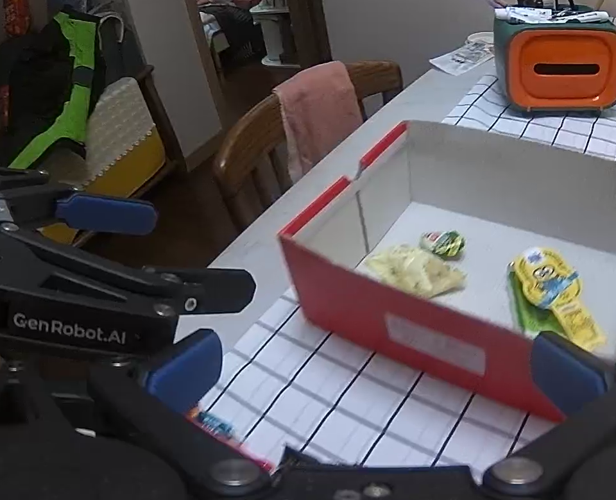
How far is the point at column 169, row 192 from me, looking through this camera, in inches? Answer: Seen from the camera, the point at column 169, row 192 lies at a depth of 84.7 in.
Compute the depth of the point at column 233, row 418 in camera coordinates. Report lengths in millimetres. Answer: Looking through the camera, the point at column 233, row 418 is about 388 mm away.
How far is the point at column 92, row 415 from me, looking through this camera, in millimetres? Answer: In camera coordinates, the point at column 92, row 415 has a depth of 82 mm.
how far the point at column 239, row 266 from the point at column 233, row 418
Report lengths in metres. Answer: The actual distance between the point at column 239, row 266 and the point at column 233, row 418 is close to 0.192 m.
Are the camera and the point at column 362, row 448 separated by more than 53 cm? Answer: No.
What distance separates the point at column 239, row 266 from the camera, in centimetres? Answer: The estimated depth of the point at column 239, row 266 from the camera is 53.4 cm.
